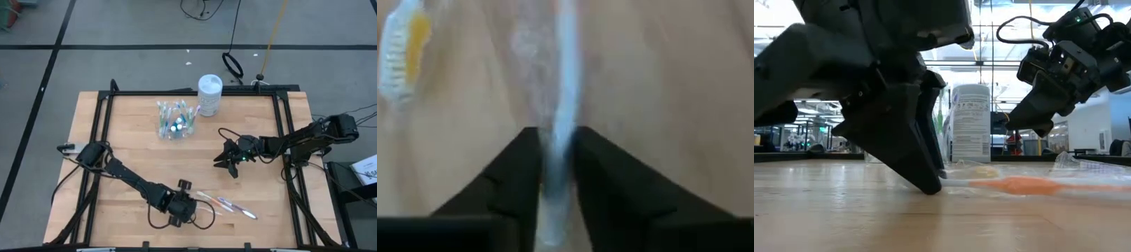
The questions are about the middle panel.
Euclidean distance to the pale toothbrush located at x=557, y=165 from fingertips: 1.0 cm
